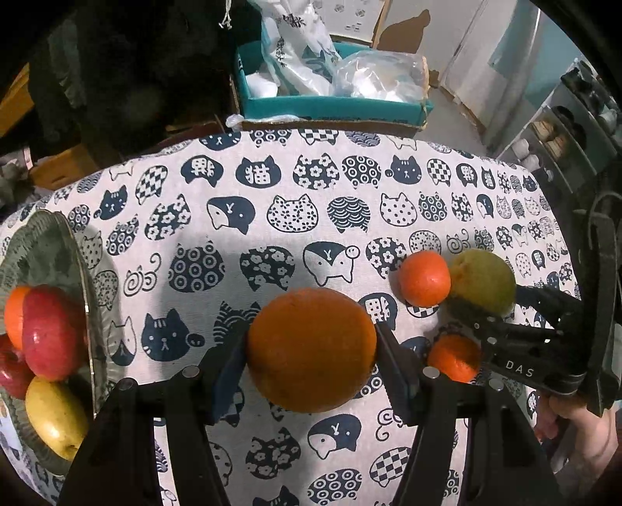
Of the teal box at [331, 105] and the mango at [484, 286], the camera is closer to the mango.
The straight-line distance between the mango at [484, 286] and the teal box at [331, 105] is 317 millimeters.
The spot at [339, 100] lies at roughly 298 millimeters from the camera.
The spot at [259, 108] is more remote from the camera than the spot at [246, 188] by 97 millimeters.
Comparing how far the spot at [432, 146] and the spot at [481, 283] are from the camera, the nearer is the spot at [481, 283].
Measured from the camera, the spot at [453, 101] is 1168 millimeters away.
